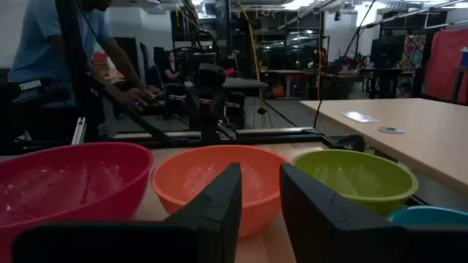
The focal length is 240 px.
Relative to the gripper's fingertips, which is farther away, the red bowl at (67, 193) or the blue bowl at (423, 215)?
The red bowl.
Answer right or left: which side of the orange bowl at (189, 171) is the gripper on in the image?
Right.
Is a 68 cm forward movement of the gripper going to overshoot the orange bowl at (189, 171) with the fingertips?
Yep.
Say whether the orange bowl at (189, 171) appears up or down from the blue bowl at (423, 215) in the image.
Up.
